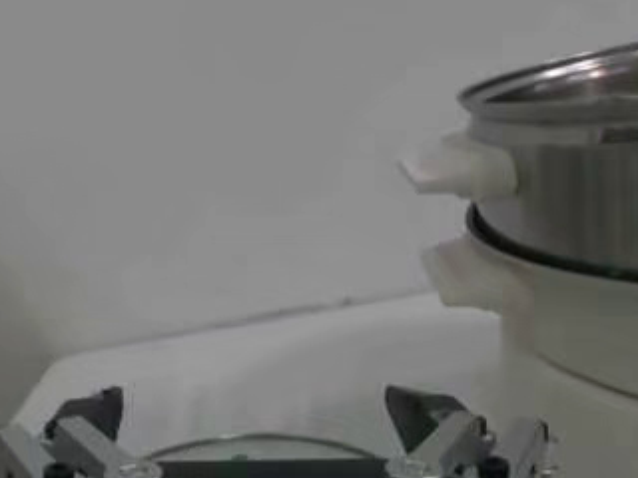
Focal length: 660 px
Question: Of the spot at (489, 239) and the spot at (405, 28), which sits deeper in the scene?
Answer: spot at (405, 28)

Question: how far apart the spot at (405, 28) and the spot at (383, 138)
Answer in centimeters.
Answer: 10.3

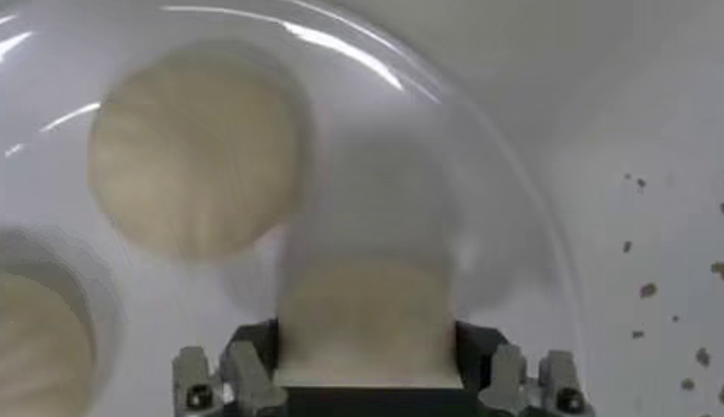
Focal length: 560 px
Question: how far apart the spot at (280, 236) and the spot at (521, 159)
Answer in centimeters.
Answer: 11.5

